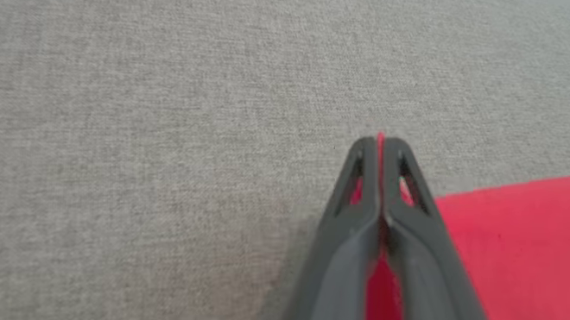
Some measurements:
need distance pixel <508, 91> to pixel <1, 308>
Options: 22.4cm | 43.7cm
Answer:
22.4cm
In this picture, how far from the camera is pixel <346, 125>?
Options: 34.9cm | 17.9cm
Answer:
17.9cm
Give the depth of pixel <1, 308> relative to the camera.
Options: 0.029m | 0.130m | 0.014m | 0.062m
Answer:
0.130m
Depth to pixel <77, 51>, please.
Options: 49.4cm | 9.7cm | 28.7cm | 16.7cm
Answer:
16.7cm
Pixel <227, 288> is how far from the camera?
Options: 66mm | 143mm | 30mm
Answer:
143mm
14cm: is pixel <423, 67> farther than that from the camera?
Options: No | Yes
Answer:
Yes
